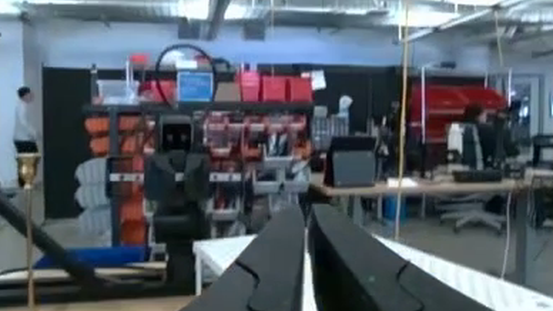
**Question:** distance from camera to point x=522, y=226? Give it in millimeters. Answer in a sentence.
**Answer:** Point x=522, y=226 appears at a camera distance of 2892 millimeters.

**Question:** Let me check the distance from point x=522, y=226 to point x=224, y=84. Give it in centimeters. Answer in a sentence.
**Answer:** The real-world distance between point x=522, y=226 and point x=224, y=84 is approximately 201.9 centimeters.

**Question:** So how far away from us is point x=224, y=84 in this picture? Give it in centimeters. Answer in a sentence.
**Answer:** Point x=224, y=84 lies at roughly 242.8 centimeters from the camera.

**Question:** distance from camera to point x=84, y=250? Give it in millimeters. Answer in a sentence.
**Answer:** The distance from the camera to point x=84, y=250 is 2627 millimeters.

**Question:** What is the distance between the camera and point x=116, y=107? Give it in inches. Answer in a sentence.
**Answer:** From the lens, point x=116, y=107 is about 106.3 inches away.

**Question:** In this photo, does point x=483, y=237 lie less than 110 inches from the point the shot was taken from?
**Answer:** No

